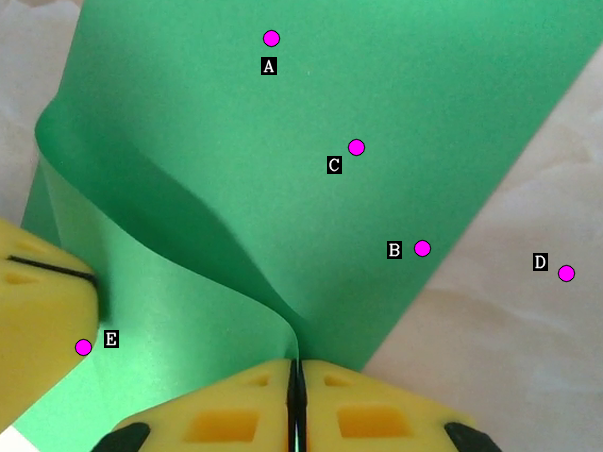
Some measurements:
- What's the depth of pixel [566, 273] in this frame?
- 7.2 centimetres
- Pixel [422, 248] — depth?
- 7.9 centimetres
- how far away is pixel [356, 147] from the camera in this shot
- 7.9 centimetres
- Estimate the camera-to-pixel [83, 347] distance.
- 8.3 centimetres
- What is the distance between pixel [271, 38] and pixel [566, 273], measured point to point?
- 6.9 centimetres
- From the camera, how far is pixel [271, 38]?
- 8.0 centimetres
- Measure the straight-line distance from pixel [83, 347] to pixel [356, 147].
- 6.7 centimetres
